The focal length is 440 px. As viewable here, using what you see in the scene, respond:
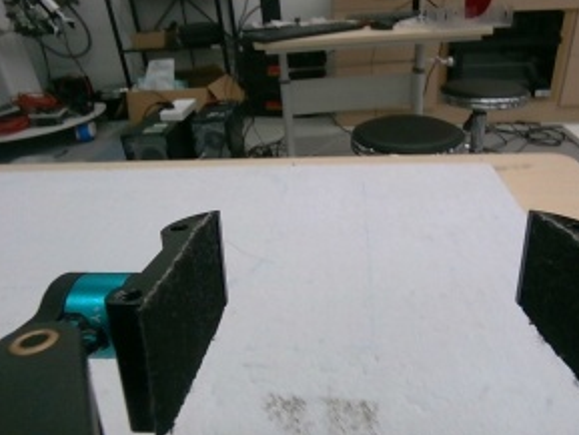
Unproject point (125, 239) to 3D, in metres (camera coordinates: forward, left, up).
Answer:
(0.348, 0.126, -0.017)

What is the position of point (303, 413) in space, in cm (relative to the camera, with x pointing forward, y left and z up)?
(19.4, -0.7, -8.8)

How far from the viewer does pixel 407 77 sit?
1915 mm

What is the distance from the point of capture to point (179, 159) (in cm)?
171.2

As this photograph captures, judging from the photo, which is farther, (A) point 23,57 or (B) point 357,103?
(A) point 23,57

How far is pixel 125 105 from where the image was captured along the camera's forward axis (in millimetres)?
3221

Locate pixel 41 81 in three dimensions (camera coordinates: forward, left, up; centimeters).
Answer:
(305.3, 165.0, 91.1)

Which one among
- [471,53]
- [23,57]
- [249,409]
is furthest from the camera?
[23,57]

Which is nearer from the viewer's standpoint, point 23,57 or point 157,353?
point 157,353

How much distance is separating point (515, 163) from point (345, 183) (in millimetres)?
203

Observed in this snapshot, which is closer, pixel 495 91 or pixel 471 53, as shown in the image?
pixel 495 91

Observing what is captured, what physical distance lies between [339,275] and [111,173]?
0.302 meters

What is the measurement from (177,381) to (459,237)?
0.883 feet

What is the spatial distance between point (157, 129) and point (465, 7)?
3.863 ft

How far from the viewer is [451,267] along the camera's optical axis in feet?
0.906

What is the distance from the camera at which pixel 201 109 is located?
1.937 metres

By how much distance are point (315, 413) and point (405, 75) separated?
192.4 centimetres

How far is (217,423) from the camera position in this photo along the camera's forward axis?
195 mm

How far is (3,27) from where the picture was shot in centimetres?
249.1

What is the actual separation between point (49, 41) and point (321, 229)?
3482 mm

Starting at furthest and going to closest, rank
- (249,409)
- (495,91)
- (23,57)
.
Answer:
1. (23,57)
2. (495,91)
3. (249,409)

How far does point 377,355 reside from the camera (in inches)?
8.63

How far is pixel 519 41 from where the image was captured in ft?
7.718
